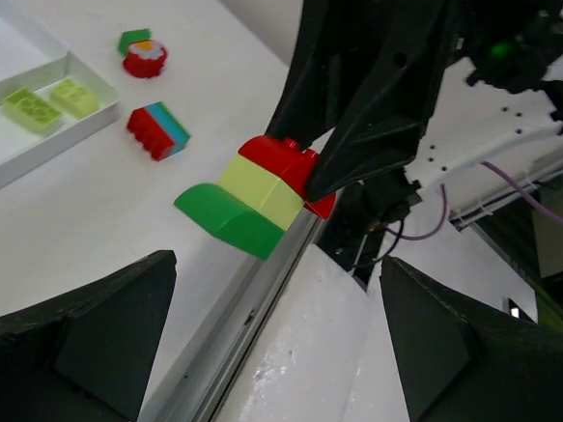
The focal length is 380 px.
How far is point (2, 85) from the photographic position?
1.337ft

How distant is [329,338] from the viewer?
20.17 inches

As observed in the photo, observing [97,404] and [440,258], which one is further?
[440,258]

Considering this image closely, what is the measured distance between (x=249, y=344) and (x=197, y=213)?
33.2 cm

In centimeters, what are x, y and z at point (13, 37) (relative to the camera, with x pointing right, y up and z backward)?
(-32.8, 21.2, -47.2)

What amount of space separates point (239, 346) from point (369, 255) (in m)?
0.288

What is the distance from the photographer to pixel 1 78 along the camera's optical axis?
43.7 cm

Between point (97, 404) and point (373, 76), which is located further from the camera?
point (373, 76)

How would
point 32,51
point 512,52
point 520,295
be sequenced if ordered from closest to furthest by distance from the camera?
1. point 512,52
2. point 32,51
3. point 520,295

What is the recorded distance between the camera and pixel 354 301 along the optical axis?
572mm

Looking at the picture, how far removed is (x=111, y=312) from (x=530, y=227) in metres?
4.690

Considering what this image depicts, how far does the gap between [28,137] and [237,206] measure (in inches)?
14.49

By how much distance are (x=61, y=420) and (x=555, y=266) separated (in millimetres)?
4262

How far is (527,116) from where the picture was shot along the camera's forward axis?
1.531 feet

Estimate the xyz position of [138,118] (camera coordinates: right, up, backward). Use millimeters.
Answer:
(-180, 117, -484)

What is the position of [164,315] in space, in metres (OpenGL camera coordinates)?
(-0.043, -0.039, -0.141)

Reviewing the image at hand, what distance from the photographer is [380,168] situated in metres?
0.217

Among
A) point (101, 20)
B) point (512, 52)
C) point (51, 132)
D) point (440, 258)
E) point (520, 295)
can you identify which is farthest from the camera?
point (520, 295)

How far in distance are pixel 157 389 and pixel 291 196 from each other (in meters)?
0.290

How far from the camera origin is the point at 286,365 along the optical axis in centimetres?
45.5

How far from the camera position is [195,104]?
1.956ft

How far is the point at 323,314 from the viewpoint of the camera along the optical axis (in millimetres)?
525

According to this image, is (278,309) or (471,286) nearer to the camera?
(278,309)
